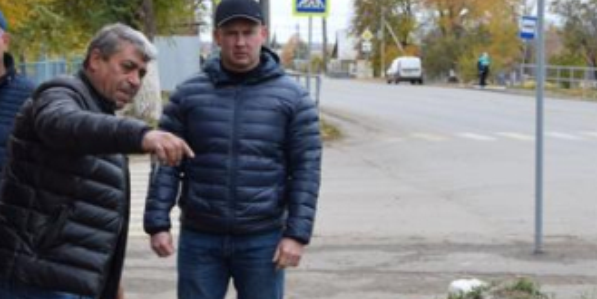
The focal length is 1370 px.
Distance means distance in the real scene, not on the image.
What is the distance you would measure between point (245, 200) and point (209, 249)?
0.25 meters

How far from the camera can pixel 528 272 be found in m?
10.3

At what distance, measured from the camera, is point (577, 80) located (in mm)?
54145

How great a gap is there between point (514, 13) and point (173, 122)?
75.1 metres

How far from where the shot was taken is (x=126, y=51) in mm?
4584

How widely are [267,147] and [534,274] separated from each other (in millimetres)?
5169

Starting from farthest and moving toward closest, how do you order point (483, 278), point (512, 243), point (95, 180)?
point (512, 243), point (483, 278), point (95, 180)

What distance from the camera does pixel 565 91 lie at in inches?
2132

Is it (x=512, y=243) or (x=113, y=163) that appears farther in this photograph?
(x=512, y=243)

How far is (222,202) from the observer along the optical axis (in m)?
5.44

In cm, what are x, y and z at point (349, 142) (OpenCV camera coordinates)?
(97, -14, 2648)

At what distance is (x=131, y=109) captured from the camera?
80.6 ft

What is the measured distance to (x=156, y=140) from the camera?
4.17 meters

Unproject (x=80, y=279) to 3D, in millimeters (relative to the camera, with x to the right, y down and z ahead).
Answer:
(-713, 427, 4473)

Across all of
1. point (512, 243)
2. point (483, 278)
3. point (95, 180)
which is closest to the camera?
point (95, 180)

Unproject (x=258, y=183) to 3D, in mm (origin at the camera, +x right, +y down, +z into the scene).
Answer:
(-159, 137, 5467)

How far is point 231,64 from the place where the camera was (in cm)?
549

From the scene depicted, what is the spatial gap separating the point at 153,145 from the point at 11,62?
1.62 m

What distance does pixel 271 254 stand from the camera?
5.52 metres

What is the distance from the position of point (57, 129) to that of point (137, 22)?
69.6 feet

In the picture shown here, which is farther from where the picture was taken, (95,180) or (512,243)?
(512,243)

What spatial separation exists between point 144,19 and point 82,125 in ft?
69.0

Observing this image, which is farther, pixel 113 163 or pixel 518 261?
pixel 518 261
